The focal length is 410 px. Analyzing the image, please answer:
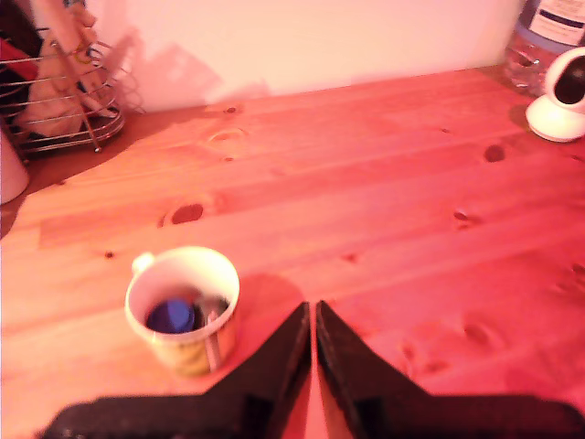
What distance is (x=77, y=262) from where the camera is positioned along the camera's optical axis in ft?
1.392

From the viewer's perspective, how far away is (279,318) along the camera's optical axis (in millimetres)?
386

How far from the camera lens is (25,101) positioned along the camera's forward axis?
0.473 metres

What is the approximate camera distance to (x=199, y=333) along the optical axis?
0.294 m

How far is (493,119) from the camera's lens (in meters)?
0.611

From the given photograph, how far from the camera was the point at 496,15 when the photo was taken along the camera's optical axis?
0.663 metres

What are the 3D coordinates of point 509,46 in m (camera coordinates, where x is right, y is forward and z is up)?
(0.354, 0.677, 0.282)

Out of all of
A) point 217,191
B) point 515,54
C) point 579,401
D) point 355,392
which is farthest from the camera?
point 515,54

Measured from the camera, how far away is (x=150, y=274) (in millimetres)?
331

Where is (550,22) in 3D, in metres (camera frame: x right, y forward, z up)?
(0.369, 0.592, 0.282)

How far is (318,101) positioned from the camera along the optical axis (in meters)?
0.633

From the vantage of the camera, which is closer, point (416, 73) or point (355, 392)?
point (355, 392)

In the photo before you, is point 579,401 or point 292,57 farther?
point 292,57

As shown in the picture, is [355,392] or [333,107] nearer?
[355,392]

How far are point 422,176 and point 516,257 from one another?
0.475ft

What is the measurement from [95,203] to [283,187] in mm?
218

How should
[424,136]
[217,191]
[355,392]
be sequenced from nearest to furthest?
1. [355,392]
2. [217,191]
3. [424,136]

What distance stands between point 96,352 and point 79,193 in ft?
0.694

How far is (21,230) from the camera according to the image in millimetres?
450

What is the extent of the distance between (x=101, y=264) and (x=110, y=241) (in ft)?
0.098

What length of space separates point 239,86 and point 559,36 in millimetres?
465

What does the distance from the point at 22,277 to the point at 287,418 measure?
1.361 ft

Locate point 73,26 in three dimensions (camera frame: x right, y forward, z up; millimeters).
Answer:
(-228, 437, 202)
